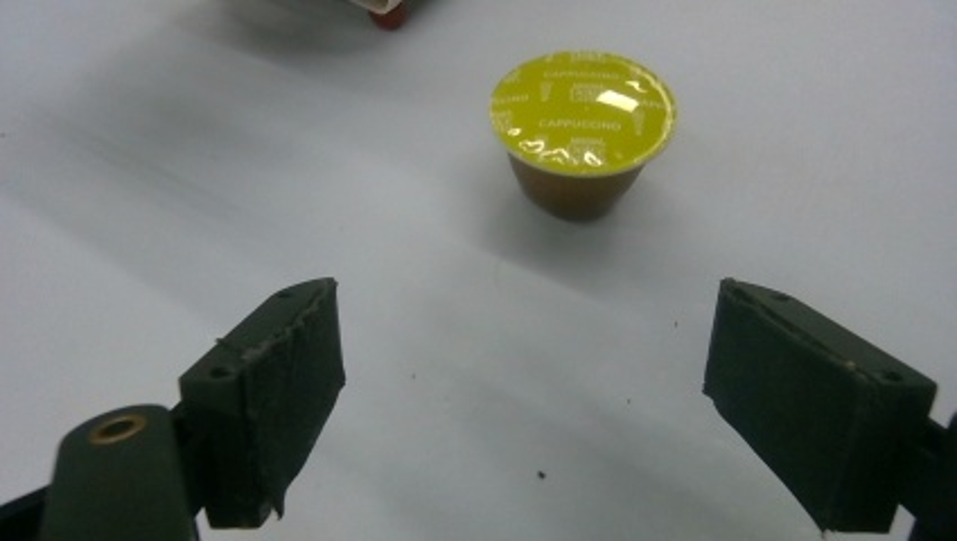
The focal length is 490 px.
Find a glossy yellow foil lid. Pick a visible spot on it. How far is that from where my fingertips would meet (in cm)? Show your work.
Where the fingertips would meet: pixel (516, 298), depth ≈ 11.2 cm
Glossy yellow foil lid: pixel (583, 111), depth ≈ 13.9 cm
Ahead = object depth − fingertip depth = 13.9 − 11.2 = 2.7 cm
Right of the fingertips ≈ 2.1 cm
Down from the fingertips ≈ -5.2 cm
Distance = √(ahead² + right² + down²) = √(2.7² + 2.1² + (-5.2)²) = 6.2 cm
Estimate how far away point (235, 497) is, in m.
0.065
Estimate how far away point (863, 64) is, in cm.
20.1
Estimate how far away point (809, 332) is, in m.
0.071
